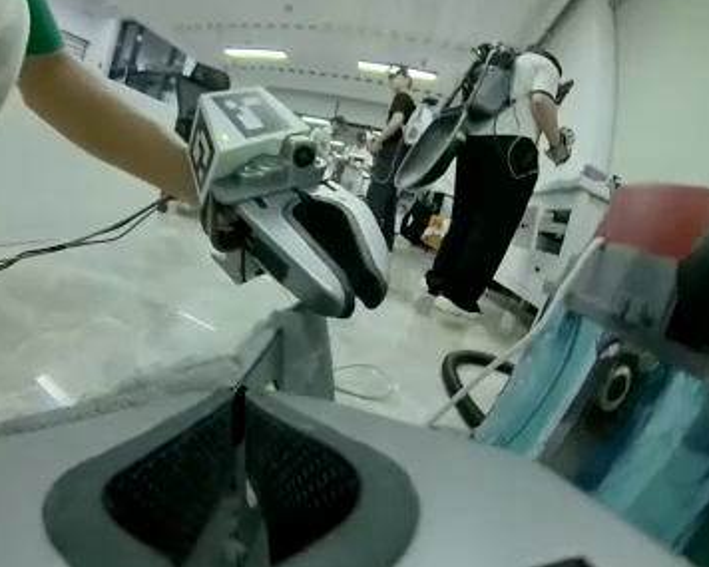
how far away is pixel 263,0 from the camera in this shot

300.7 cm

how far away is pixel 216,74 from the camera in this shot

183.5 cm

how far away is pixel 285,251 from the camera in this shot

17.8 cm

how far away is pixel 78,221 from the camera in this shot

71.0 cm

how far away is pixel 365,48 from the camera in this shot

424.5 cm

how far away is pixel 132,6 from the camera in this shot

269.8 cm

